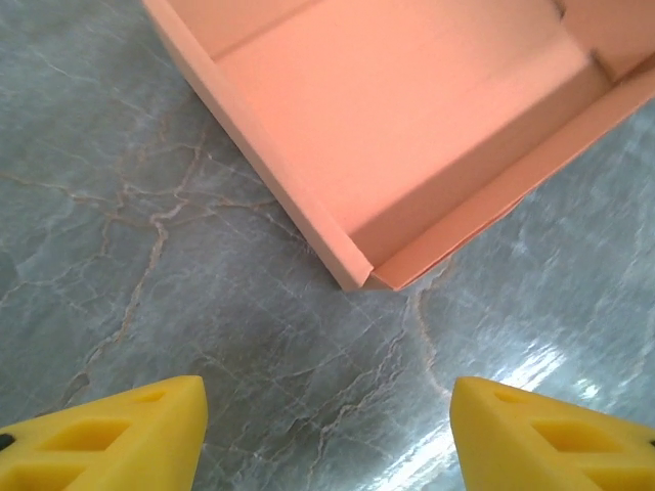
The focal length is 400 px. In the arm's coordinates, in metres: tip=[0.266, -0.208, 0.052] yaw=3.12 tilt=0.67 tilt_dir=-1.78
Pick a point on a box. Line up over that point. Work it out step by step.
Box: pixel (399, 122)
Where the gripper would land: (311, 375)
Gap right in the picture: about 0.034 m
Gap up in the picture: about 0.093 m
Picture right, in the arm's axes = (cos(yaw), sin(yaw)) = (cos(3.12), sin(3.12)) = (-1.000, 0.022)
Picture up, in the arm's axes = (-sin(yaw), cos(yaw)) = (-0.022, -1.000)
Move = gap right * picture right + gap up * picture up = 0.034 * (-1.000, 0.022) + 0.093 * (-0.022, -1.000) = (-0.036, -0.092) m
Goal = tip + move = (0.266, -0.208) + (-0.036, -0.092) = (0.230, -0.300) m
Distance to move = sqrt((-0.036)^2 + (-0.092)^2) = 0.099 m
Lined up before moving (within 0.02 m)? 0.099 >= 0.02, so no
